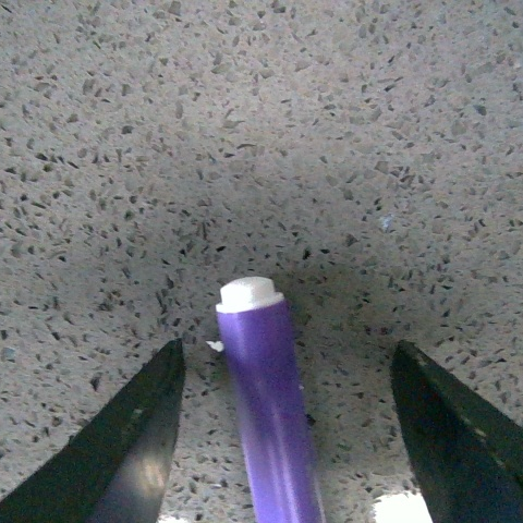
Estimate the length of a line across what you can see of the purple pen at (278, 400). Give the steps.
Actual size ≈ 1.5 cm
Opposite edges: (237, 409), (302, 396)
Size in pixels = √((302 − 237)² + (409 − 396)²) = 66 px
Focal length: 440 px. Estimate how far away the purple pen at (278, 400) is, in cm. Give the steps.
Depth = focal length × actual size / size in pixels = 440 × 1.5 / 66 = 10.0 cm
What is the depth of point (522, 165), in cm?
10.0
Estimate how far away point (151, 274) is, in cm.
10.4
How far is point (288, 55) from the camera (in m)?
0.102
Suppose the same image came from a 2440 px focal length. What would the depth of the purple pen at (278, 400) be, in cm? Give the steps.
Depth = focal length × actual size / size in pixels = 2440 × 1.5 / 66 = 55.5 cm
